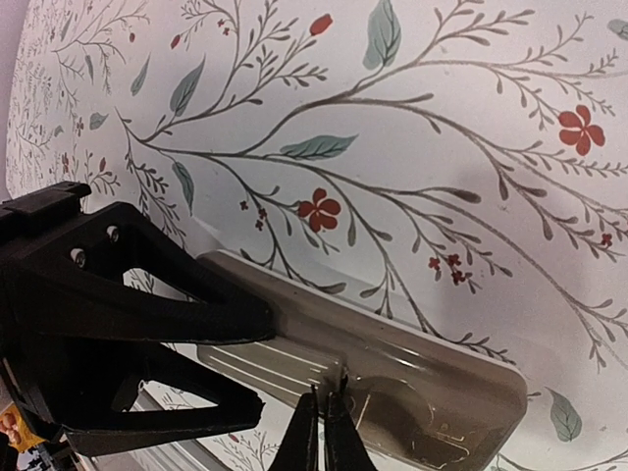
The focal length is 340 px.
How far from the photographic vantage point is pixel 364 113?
0.101 metres

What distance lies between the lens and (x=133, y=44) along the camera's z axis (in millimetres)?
157

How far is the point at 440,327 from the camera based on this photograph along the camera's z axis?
0.330 ft

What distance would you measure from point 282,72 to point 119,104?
12.3 cm

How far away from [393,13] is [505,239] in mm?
79

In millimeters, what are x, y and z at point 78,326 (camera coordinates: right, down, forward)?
(-67, 26, 76)

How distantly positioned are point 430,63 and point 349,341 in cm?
8.8

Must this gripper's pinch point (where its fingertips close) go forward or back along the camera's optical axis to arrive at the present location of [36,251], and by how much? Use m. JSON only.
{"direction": "back", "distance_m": 0.021}

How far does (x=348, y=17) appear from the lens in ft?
0.318

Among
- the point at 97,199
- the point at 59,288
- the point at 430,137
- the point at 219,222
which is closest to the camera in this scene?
the point at 59,288

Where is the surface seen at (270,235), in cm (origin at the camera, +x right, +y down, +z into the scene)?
(-1.7, 0.1, 12.7)

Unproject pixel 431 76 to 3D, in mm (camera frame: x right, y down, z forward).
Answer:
(35, -47, 89)

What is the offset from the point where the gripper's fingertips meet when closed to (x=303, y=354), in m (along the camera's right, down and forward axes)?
(-0.005, -0.014, 0.009)

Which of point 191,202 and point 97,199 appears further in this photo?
point 97,199

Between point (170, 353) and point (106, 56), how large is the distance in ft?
0.634

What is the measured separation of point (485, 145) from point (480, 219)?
0.021 meters

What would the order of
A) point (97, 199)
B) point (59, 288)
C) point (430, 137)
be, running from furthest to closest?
point (97, 199), point (430, 137), point (59, 288)

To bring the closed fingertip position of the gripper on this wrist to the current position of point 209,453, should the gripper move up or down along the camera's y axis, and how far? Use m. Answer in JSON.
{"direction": "down", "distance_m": 0.103}

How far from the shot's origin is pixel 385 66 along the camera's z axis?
3.73 inches

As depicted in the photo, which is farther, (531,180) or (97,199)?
(97,199)

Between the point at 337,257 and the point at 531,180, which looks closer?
the point at 531,180

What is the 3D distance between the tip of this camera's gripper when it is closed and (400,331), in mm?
34

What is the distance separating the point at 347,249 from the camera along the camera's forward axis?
0.369 feet

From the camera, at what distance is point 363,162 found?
0.104 metres

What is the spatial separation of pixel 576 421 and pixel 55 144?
39.5 cm

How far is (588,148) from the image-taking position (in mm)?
70

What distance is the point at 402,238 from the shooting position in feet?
0.336
